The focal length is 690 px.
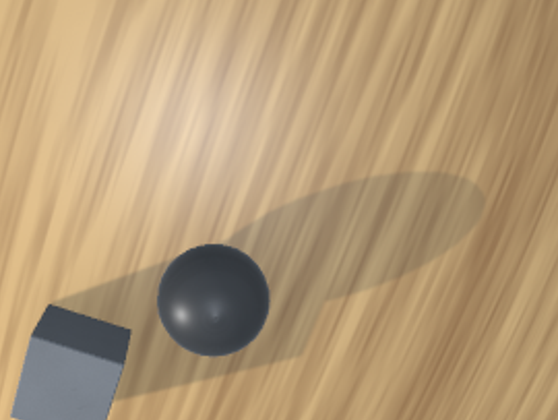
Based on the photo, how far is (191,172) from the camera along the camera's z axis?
26.3 centimetres

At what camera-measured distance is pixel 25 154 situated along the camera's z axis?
0.253 metres

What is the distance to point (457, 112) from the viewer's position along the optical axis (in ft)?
0.892

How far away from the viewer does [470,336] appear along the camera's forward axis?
0.292m

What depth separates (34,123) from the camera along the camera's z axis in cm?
25.1

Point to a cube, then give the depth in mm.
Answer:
[71, 373], 235 mm

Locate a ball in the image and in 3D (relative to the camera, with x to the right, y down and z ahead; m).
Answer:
(213, 301), at (-0.022, 0.031, 0.232)
